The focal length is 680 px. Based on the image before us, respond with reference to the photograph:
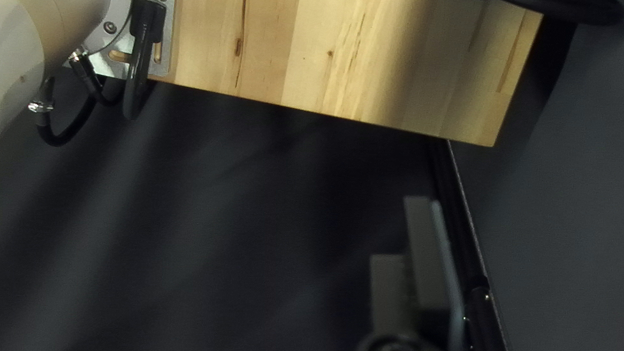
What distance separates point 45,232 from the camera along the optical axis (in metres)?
0.841

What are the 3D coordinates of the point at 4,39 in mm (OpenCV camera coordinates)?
(-157, -69, 366)

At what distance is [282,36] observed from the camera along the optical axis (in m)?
0.558

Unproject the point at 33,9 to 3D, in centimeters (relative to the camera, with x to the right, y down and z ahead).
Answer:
(-15.5, -9.1, 40.0)

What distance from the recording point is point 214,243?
2.823 feet

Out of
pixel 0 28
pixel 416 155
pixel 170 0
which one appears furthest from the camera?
pixel 416 155

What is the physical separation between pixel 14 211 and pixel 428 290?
0.844 metres

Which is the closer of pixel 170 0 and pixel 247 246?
pixel 170 0

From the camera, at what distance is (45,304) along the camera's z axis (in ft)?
2.487

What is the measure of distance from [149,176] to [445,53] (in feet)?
1.690

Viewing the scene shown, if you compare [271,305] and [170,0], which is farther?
[271,305]

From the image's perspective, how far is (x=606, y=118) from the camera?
62.2cm

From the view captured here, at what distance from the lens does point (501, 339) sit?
31.61 inches

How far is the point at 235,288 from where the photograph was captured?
2.651ft

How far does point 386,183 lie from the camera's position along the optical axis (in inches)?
39.37

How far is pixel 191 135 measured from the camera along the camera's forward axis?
3.378 feet

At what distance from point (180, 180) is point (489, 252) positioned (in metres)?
0.436

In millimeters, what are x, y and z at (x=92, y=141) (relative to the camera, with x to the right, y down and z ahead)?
(-309, -46, 986)

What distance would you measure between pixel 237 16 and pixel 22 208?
46.9 centimetres

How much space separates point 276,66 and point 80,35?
159 mm

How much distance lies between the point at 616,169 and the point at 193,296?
480mm

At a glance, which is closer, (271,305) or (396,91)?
(396,91)

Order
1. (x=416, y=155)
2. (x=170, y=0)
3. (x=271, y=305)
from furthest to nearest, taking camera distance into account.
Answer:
(x=416, y=155) > (x=271, y=305) > (x=170, y=0)
